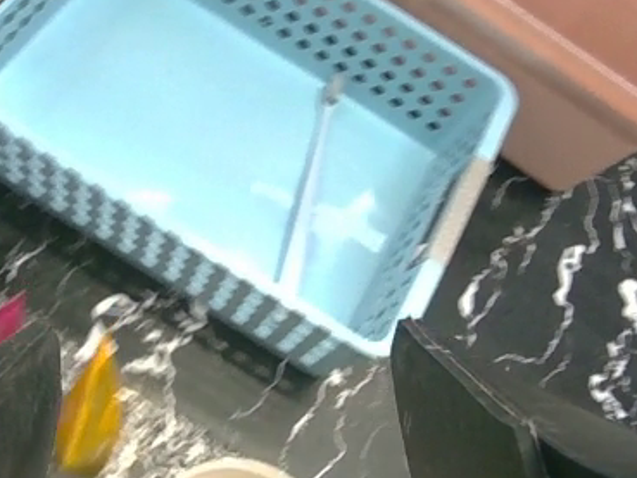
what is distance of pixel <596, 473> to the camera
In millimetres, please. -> 72 mm.
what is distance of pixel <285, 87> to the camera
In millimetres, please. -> 514 mm.
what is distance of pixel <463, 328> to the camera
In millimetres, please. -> 485 mm.
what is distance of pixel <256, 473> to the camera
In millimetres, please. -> 298 mm.
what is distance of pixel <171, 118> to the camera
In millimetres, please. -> 475 mm.
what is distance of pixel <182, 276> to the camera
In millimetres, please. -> 406 mm.
